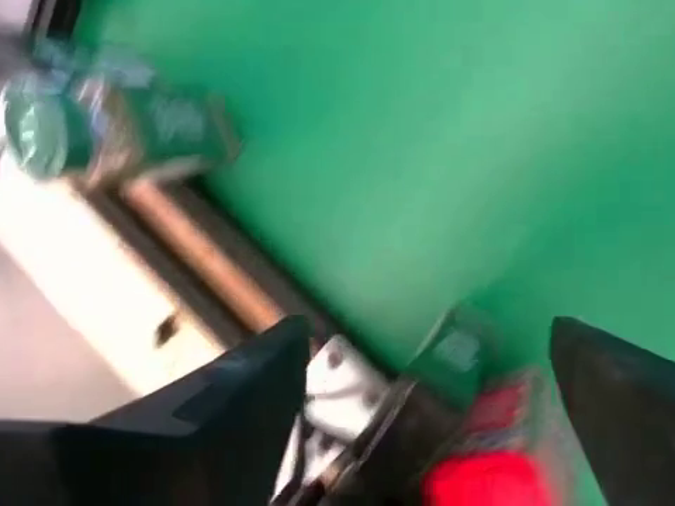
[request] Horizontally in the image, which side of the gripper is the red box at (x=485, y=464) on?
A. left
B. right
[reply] B.
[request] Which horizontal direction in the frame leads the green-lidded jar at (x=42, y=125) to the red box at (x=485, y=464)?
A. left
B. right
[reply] B.
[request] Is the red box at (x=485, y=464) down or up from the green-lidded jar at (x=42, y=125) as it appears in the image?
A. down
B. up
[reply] A.
